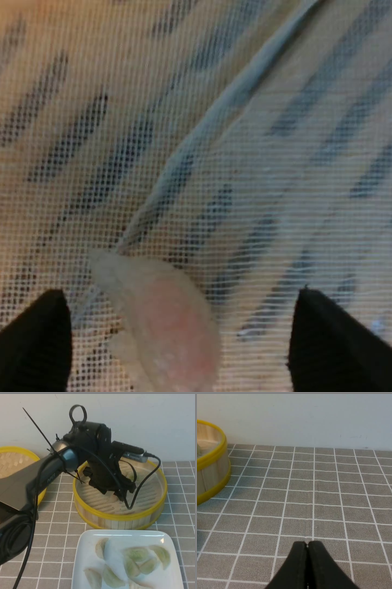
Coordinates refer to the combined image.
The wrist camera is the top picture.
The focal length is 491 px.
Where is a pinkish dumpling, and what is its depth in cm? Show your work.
Pixel: (165, 321)
Edges: (122, 328), (211, 308)
Apparent span = sqrt((211 - 122)^2 + (328 - 308)^2) = 91 px
Actual span ≈ 2.4 cm
Depth = focal length * actual span / apparent span = 491 * 2.4 / 91 = 12.9 cm
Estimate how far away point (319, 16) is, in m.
0.138
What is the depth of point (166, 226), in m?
0.134
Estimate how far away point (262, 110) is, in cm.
13.7
